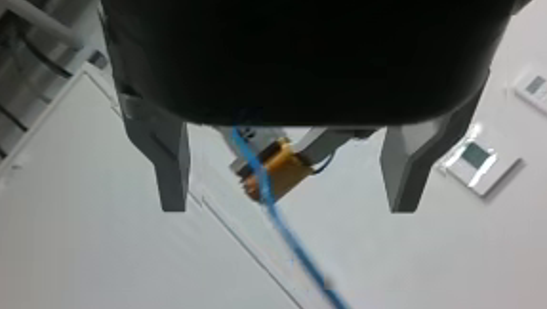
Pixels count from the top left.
- distance from the point at (460, 250) to the point at (526, 105) (m)?
- About 0.36m
- distance from the point at (98, 56) to the point at (143, 239) (m)?
- About 0.74m
- distance from the point at (395, 256) to the point at (8, 258) (m)?
- About 0.96m
- Does the point at (395, 256) fall at a range of less than 0.6m from the camera?
- No
